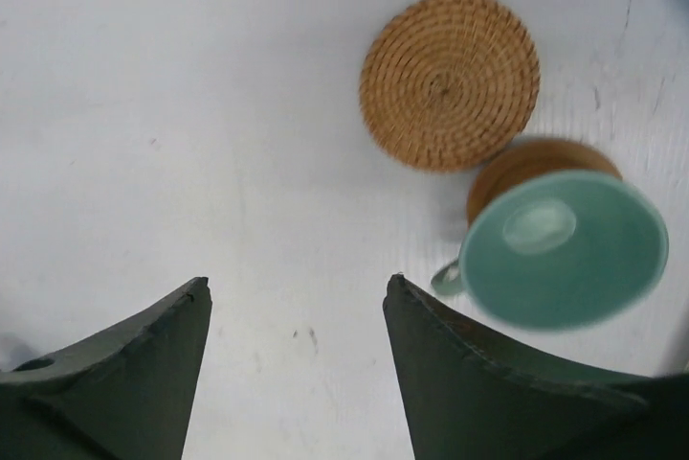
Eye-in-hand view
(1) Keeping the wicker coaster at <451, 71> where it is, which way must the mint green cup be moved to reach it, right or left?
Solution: left
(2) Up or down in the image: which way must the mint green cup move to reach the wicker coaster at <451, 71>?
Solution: up
